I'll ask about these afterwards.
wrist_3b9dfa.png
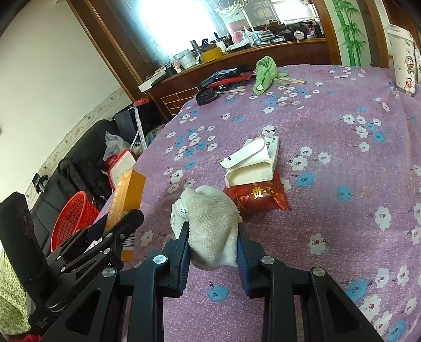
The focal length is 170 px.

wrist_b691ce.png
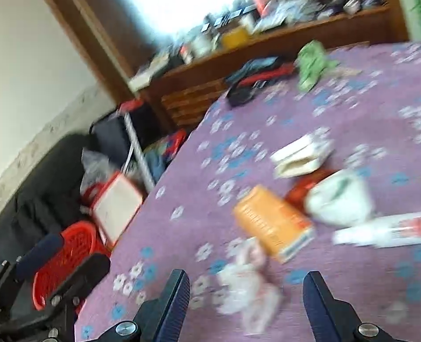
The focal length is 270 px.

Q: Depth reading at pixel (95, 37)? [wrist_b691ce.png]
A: roughly 141.8 cm
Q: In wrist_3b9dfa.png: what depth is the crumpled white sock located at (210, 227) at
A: roughly 9.8 cm
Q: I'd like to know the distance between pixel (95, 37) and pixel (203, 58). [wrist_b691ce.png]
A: roughly 86.0 cm
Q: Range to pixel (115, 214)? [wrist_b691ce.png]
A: roughly 103.0 cm
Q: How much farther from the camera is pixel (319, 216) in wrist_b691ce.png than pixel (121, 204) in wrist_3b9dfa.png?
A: 9.6 cm
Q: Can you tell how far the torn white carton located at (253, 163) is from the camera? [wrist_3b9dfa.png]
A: roughly 16.3 cm
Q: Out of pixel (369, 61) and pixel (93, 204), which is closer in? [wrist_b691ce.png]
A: pixel (369, 61)
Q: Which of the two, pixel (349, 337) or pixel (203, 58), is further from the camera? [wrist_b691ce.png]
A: pixel (203, 58)
